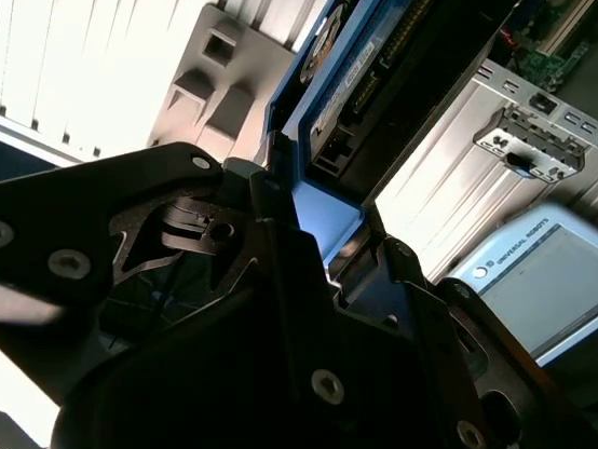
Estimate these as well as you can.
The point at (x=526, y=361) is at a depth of 0.110 m.
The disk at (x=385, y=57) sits 0.123 m from the camera.
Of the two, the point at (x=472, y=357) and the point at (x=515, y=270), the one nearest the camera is the point at (x=472, y=357).
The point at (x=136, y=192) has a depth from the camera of 0.087 m.
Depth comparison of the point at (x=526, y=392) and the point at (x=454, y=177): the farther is the point at (x=454, y=177).
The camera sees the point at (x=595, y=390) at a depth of 1.969 m.
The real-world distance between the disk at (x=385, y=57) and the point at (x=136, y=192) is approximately 0.080 m.
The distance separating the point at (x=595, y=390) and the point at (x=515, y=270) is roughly 1.889 m.
